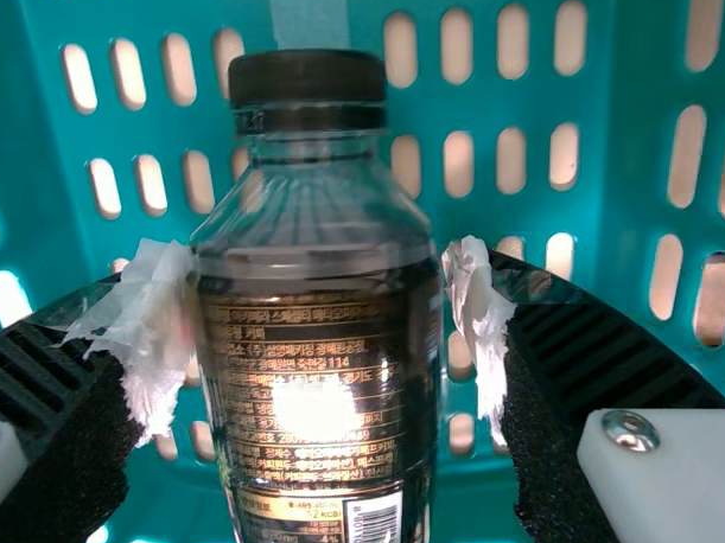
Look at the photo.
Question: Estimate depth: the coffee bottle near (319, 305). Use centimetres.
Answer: ~9.4 centimetres

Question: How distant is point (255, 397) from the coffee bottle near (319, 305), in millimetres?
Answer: ~26 millimetres

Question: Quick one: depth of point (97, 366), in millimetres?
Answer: ~86 millimetres

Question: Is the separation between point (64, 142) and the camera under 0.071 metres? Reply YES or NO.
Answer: NO

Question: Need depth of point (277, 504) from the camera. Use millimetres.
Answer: ~106 millimetres

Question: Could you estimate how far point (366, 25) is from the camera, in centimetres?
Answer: ~14.8 centimetres

